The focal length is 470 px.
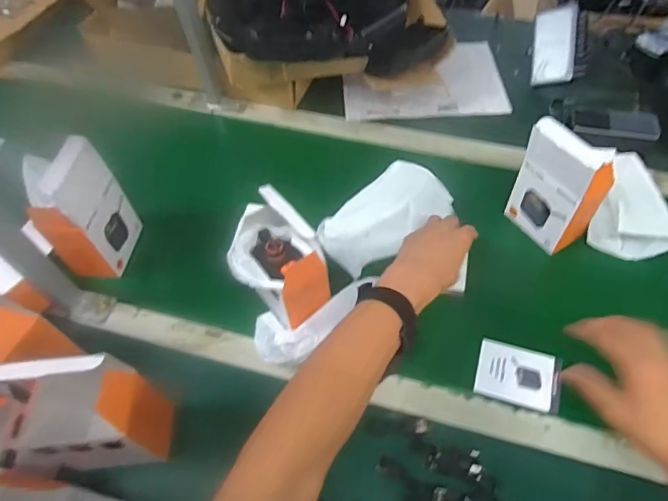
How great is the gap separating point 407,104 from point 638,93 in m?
0.427

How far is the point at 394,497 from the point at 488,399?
0.513ft

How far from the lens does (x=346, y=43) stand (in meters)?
0.730

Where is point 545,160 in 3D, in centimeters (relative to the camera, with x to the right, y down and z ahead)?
(26.5, -11.2, 57.5)

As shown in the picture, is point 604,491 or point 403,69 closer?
point 604,491

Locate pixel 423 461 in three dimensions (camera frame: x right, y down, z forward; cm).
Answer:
(9.7, 22.7, 48.8)

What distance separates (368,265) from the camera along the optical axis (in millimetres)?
637

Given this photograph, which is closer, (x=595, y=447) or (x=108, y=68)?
(x=595, y=447)

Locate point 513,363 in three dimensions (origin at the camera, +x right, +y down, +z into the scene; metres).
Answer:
(0.223, 0.140, 0.560)

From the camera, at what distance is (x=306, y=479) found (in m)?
0.332

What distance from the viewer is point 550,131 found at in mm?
551

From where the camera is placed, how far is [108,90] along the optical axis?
0.908 meters

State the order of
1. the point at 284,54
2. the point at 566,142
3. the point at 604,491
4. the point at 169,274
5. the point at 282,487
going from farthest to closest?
the point at 169,274, the point at 284,54, the point at 566,142, the point at 604,491, the point at 282,487

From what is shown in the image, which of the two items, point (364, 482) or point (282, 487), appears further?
point (364, 482)

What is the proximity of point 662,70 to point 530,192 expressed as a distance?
45.3 centimetres

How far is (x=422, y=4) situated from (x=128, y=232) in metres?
0.625

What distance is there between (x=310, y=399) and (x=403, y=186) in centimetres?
36.9

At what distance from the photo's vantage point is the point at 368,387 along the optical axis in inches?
15.52

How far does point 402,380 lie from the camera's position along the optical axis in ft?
1.794

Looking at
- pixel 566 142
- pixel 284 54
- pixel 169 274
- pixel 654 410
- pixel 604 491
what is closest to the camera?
pixel 654 410

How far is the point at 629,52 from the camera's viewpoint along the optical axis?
33.04 inches

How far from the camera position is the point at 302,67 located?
2.402 ft

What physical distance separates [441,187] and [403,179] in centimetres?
5.5
